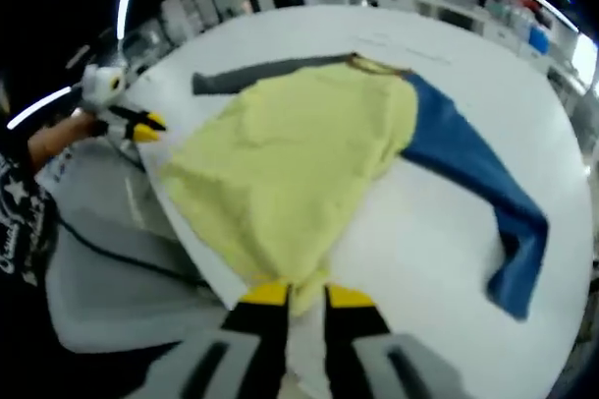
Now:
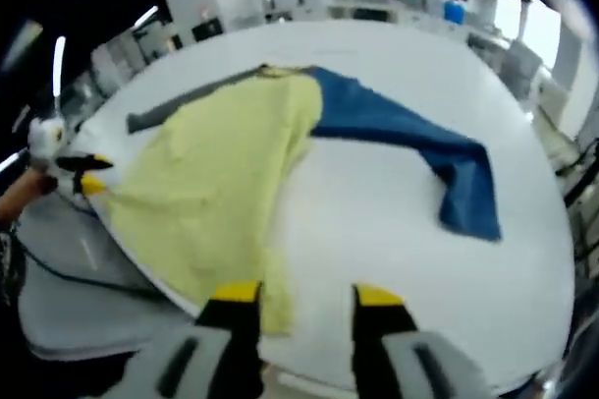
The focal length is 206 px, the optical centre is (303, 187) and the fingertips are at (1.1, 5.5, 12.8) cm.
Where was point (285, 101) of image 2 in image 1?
[378, 108]
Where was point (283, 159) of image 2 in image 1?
[368, 174]
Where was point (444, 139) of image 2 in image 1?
[521, 204]
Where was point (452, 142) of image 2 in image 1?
[526, 209]
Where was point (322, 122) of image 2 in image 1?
[412, 144]
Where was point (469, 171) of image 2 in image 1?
[528, 246]
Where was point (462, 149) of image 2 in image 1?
[530, 220]
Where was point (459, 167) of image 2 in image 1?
[522, 240]
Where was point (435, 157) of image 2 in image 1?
[505, 220]
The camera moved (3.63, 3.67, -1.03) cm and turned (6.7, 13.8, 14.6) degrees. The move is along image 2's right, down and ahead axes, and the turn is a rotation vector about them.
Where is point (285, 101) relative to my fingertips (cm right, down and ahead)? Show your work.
In image 1: (378, 108)
Lens distortion: too large to triangulate
Depth by eye ≈ 27.9 cm
Right of the camera ≈ -2.6 cm
Down from the camera ≈ -12.4 cm
From the fingertips = (right, down, depth) − fingertips = (-2.6, -12.4, 27.9) − (1.1, 5.5, 12.8) = (-3.7, -17.9, 15.1) cm
Between the fingers? no
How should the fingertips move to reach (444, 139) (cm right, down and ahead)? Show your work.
In image 1: (521, 204)
Lens distortion: too large to triangulate
Depth by eye ≈ 20.3 cm
Right of the camera ≈ 17.1 cm
Down from the camera ≈ -5.9 cm
From the fingertips = (right, down, depth) − fingertips = (17.1, -5.9, 20.3) − (1.1, 5.5, 12.8) = (16.0, -11.4, 7.5) cm
Between the fingers? no
